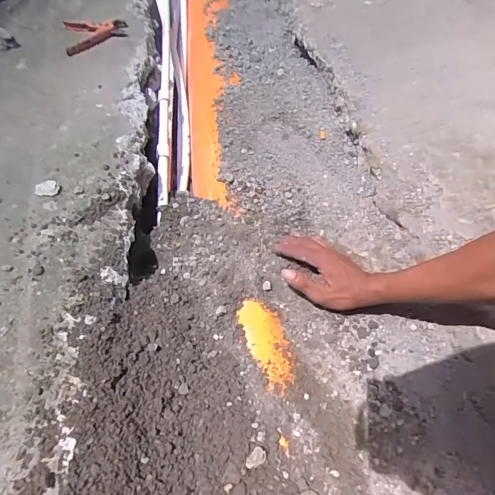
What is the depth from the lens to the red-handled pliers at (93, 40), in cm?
99.9
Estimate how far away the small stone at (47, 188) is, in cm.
63.1
